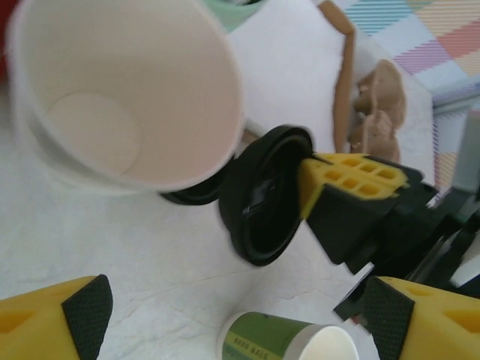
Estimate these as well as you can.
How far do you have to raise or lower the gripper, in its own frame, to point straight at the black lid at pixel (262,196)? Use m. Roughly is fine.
0.03 m down
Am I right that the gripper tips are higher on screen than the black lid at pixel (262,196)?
no
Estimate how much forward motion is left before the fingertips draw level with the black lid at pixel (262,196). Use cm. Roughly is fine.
11 cm
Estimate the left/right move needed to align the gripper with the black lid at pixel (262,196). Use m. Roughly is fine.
0.02 m right
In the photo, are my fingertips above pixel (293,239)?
no
